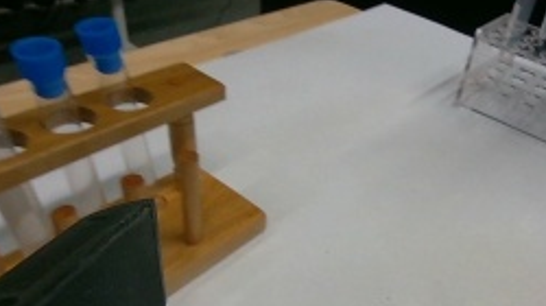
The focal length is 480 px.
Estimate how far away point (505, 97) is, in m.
0.443
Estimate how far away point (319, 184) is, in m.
0.335
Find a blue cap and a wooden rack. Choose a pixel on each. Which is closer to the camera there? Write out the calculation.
Blue cap: pixel (38, 53), depth ≈ 18.0 cm
Wooden rack: pixel (210, 219), depth ≈ 27.4 cm
Compare the depths: 18.0 < 27.4
Closer: blue cap
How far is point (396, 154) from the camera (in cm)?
37.8
